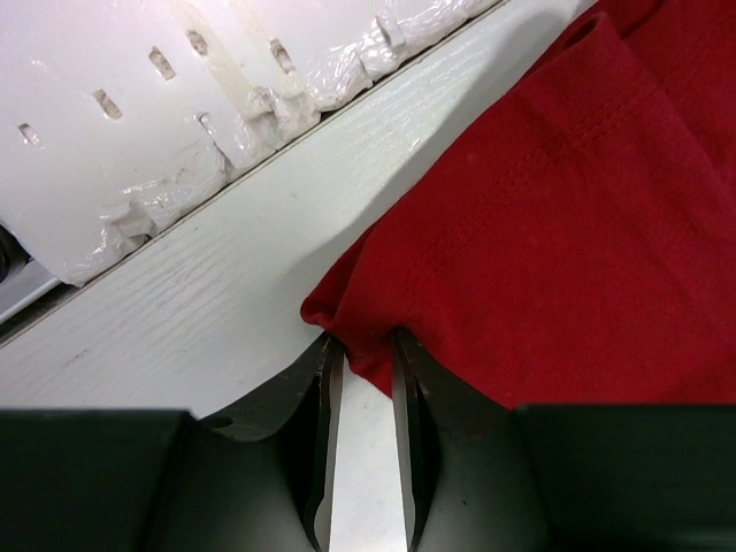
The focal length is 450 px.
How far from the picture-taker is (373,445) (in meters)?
0.16

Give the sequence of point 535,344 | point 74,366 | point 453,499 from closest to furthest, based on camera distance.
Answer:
1. point 453,499
2. point 74,366
3. point 535,344

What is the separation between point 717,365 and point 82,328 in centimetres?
21.9

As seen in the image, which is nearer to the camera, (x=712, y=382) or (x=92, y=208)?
(x=92, y=208)

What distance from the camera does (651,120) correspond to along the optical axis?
5.34 inches

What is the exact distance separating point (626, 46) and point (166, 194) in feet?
0.45

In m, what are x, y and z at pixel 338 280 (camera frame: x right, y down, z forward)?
(-0.008, 0.002, 0.138)

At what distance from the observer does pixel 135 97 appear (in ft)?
0.38

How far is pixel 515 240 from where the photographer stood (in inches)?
5.70

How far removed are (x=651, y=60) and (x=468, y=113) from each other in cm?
5.8

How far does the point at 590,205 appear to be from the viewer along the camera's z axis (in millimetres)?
144

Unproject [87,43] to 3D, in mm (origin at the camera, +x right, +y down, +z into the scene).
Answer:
(-67, -56, 109)

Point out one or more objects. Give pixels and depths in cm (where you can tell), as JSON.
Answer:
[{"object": "t-shirt", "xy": [575, 230], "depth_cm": 14.7}, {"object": "white film-wrapped ledge", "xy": [138, 125]}]

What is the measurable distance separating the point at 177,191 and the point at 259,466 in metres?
0.09

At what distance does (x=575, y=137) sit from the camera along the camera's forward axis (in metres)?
0.14

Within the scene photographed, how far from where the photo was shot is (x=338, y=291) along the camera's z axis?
5.44 inches

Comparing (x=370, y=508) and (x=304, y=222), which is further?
(x=370, y=508)

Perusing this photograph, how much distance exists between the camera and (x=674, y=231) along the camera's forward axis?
150 mm
